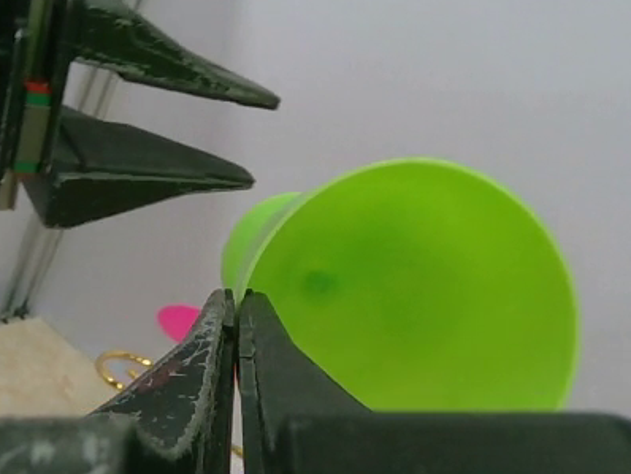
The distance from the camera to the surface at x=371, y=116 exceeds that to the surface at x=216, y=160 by 42.3 cm.
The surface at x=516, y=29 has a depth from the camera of 60.2 cm.
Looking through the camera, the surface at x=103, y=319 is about 83.6 cm away.
